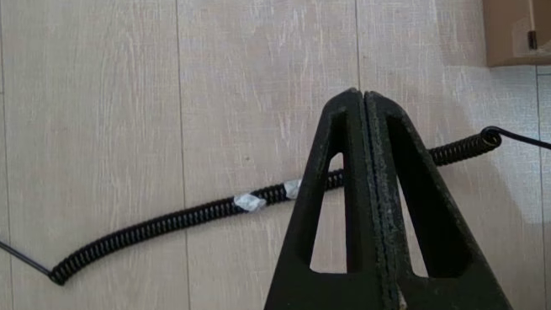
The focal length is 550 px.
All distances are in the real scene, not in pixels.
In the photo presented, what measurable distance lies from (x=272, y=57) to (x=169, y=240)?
0.245 m

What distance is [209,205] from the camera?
2.089 feet

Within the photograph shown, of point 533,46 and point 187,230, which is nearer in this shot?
point 533,46

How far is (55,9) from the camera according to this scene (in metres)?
0.656

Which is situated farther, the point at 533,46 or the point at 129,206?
the point at 129,206

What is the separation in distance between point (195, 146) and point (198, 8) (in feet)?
0.534

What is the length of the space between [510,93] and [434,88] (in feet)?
0.297

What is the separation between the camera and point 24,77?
2.167ft

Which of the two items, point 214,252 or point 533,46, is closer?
point 533,46

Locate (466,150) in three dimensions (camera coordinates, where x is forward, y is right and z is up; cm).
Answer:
(56.2, 20.0, 0.5)

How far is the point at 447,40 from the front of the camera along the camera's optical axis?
63.1 cm

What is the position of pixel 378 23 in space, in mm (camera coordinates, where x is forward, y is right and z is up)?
(636, 122, 156)

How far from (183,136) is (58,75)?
164 mm

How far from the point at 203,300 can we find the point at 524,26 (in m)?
0.461

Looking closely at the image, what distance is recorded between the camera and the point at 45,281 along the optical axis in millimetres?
666

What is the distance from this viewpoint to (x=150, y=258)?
2.155ft

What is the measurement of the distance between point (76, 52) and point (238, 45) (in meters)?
0.191

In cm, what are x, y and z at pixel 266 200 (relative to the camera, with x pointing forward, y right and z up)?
(62.6, -1.0, -5.1)

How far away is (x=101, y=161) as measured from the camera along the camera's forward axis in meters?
0.658

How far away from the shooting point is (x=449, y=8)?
630mm

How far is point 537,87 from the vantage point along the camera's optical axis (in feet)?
2.051
